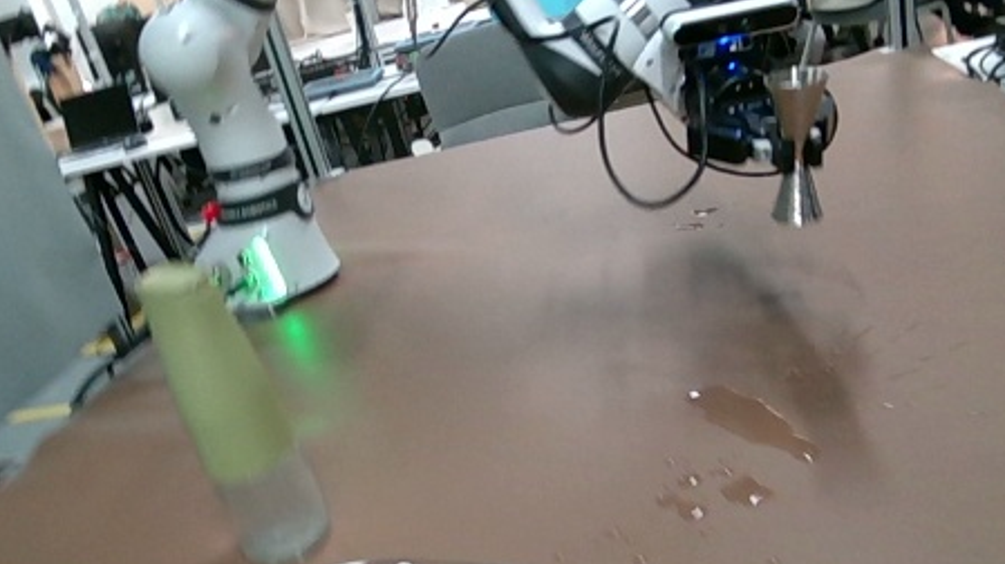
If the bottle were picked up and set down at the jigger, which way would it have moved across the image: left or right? right
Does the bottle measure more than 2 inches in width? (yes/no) yes
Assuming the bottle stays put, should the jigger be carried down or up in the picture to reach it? down
